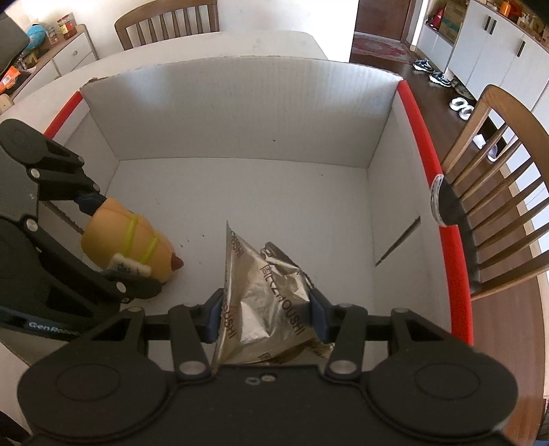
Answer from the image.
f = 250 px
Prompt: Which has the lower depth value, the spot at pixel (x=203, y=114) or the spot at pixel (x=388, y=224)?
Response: The spot at pixel (x=388, y=224)

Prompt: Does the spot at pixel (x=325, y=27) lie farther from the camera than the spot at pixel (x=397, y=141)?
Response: Yes

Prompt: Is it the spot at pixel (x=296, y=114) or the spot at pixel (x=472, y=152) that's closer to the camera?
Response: The spot at pixel (x=296, y=114)

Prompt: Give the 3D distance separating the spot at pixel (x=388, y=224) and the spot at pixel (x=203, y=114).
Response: Around 16.8 cm

